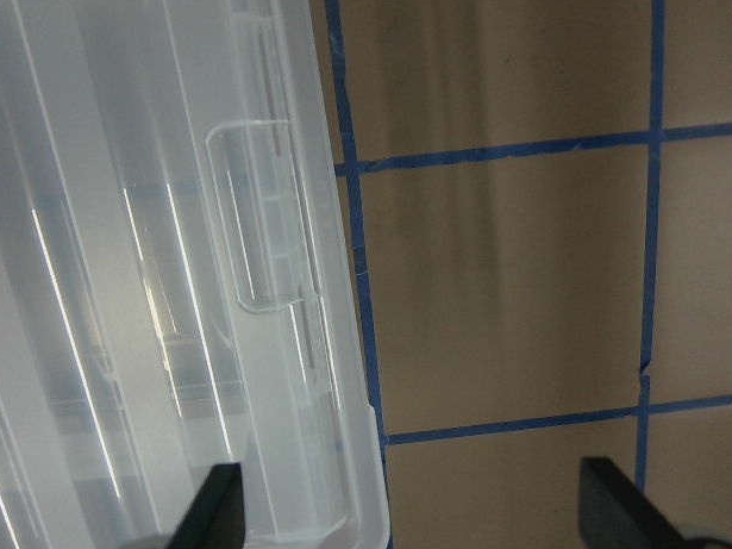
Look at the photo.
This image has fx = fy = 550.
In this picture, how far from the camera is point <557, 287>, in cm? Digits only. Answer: 46.1
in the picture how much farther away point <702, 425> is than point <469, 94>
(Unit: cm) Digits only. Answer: 8.7
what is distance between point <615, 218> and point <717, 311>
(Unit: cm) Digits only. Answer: 12.8
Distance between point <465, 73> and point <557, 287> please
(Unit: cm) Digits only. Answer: 18.8
